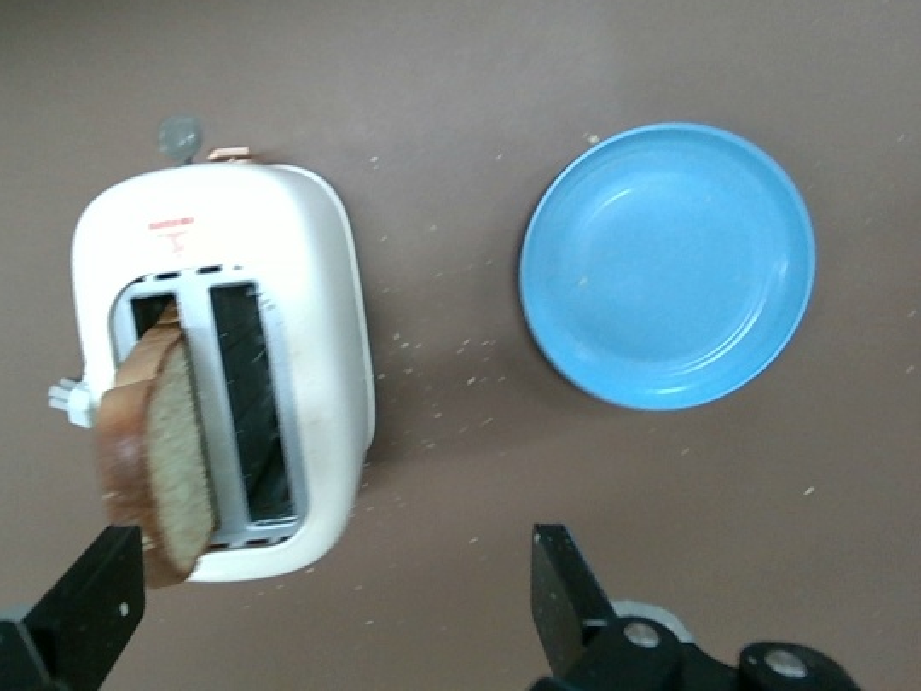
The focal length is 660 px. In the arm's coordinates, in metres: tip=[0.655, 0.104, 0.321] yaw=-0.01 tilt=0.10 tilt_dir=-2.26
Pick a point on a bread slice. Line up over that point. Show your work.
Bread slice: pixel (149, 435)
Spot straight below the gripper: (394, 300)
Gap right in the image ≈ -0.094 m
Gap up in the image ≈ -0.016 m
Image right, in the arm's axes = (cos(yaw), sin(yaw)) = (cos(-0.01), sin(-0.01)) = (1.000, -0.010)
Image up, in the arm's axes = (-sin(yaw), cos(yaw)) = (0.010, 1.000)
Move = gap right * image right + gap up * image up = -0.094 * (1.000, -0.010) + (-0.016) * (0.010, 1.000) = (-0.094, -0.015) m
Goal = tip + move = (0.655, 0.104) + (-0.094, -0.015) = (0.561, 0.089) m
Length of the move = sqrt((-0.094)^2 + (-0.015)^2) = 0.095 m
Lined up before moving (within 0.02 m)? 0.095 >= 0.02, so no
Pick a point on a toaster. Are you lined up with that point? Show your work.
Toaster: pixel (244, 243)
Spot straight below the gripper: (394, 300)
Gap right in the image ≈ -0.067 m
Gap up in the image ≈ 0.058 m
Image right, in the arm's axes = (cos(yaw), sin(yaw)) = (cos(-0.01), sin(-0.01)) = (1.000, -0.010)
Image up, in the arm's axes = (-sin(yaw), cos(yaw)) = (0.010, 1.000)
Move = gap right * image right + gap up * image up = -0.067 * (1.000, -0.010) + 0.058 * (0.010, 1.000) = (-0.066, 0.059) m
Goal = tip + move = (0.655, 0.104) + (-0.066, 0.059) = (0.589, 0.163) m
Length of the move = sqrt((-0.066)^2 + 0.059^2) = 0.089 m
Lined up (within 0.02 m)? 0.089 >= 0.02, so no
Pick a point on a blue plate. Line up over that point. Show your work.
Blue plate: pixel (669, 256)
Spot straight below the gripper: (394, 300)
Gap right in the image ≈ 0.196 m
Gap up in the image ≈ 0.031 m
Image right, in the arm's axes = (cos(yaw), sin(yaw)) = (cos(-0.01), sin(-0.01)) = (1.000, -0.010)
Image up, in the arm's axes = (-sin(yaw), cos(yaw)) = (0.010, 1.000)
Move = gap right * image right + gap up * image up = 0.196 * (1.000, -0.010) + 0.031 * (0.010, 1.000) = (0.196, 0.029) m
Goal = tip + move = (0.655, 0.104) + (0.196, 0.029) = (0.851, 0.133) m
Length of the move = sqrt(0.196^2 + 0.029^2) = 0.198 m
Lined up before moving (within 0.02 m)? 0.198 >= 0.02, so no
